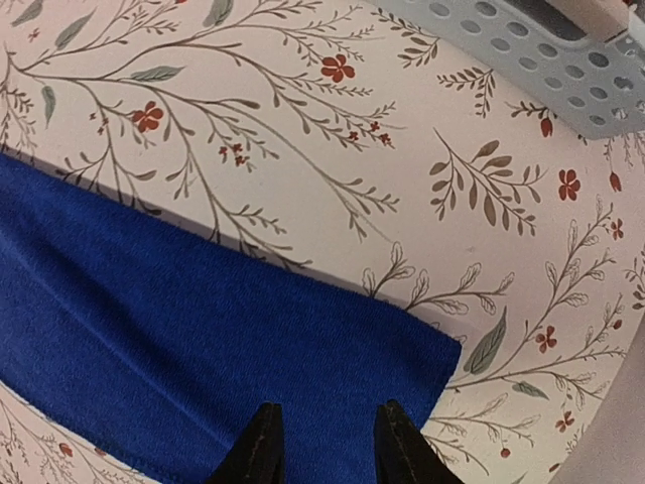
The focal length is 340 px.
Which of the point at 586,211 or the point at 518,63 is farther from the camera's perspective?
the point at 586,211

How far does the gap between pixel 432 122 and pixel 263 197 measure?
8.1cm

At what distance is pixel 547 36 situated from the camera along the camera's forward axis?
0.092 m

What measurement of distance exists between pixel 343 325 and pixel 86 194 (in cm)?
13.8

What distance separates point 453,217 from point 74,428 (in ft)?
0.766

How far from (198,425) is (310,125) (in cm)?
14.8

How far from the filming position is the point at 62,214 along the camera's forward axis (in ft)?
0.455

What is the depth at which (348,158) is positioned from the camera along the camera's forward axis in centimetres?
14.1

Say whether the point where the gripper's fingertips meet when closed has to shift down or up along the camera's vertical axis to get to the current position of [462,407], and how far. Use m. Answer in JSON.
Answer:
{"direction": "down", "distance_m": 0.030}

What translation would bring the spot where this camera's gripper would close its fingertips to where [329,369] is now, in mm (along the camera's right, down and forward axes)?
(1, 4, 49)

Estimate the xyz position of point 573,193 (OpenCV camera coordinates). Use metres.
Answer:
(0.127, -0.024, 0.142)

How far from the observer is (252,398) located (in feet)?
0.465

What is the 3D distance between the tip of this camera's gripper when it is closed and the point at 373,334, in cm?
5.4

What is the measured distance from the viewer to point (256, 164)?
14.1 centimetres

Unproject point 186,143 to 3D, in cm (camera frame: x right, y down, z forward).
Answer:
(-6.1, -4.3, 14.0)

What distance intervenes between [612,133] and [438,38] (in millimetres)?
96

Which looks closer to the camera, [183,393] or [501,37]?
[501,37]

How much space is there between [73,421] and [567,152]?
1.009 ft

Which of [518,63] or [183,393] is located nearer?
[518,63]

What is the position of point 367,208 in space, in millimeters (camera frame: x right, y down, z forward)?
(18, -13, 142)

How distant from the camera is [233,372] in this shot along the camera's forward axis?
0.464 ft

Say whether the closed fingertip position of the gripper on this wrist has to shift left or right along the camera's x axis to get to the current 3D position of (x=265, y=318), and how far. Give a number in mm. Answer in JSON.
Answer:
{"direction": "left", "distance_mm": 26}

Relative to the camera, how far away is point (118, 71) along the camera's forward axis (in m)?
0.138

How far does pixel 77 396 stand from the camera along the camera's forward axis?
5.55 inches

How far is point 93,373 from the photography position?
14.1cm
